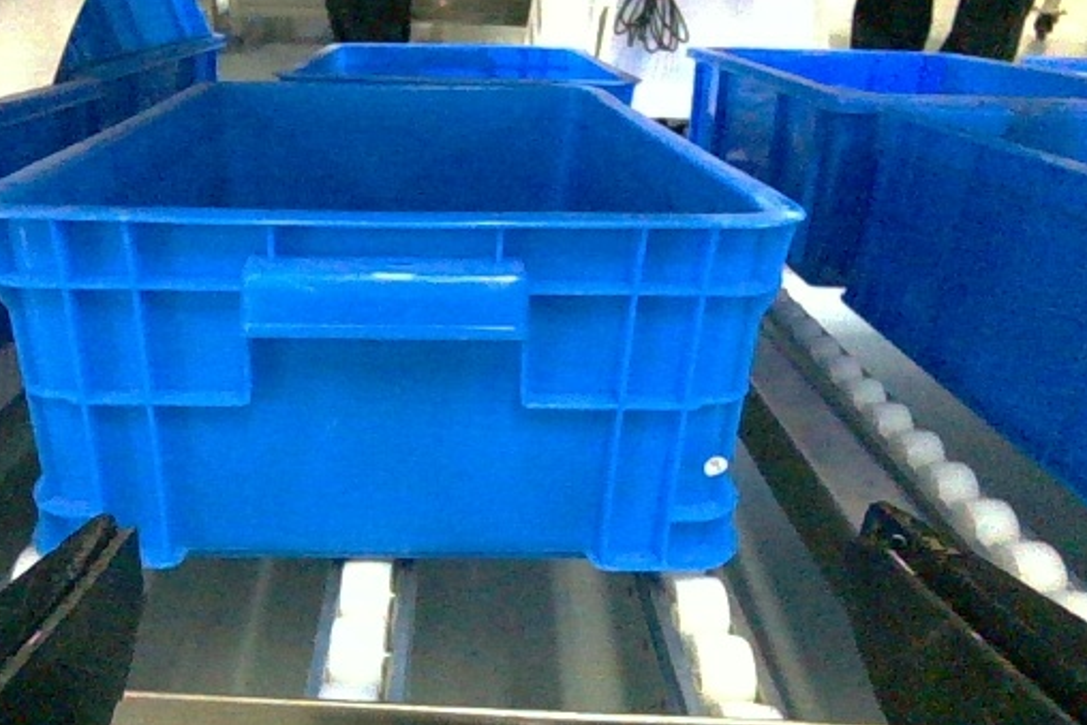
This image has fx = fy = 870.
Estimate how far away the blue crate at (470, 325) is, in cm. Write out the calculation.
True span: about 29.3 cm
Edges: (12, 322), (757, 328)
Span in pixels = sqrt((757 - 12)^2 + (328 - 322)^2) = 745 px
Distance from the camera = focal length * true span / span in pixels = 870 * 29.3 / 745 = 34.2 cm
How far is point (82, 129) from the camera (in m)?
0.688
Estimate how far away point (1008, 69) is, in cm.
97.9
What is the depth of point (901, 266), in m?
0.635
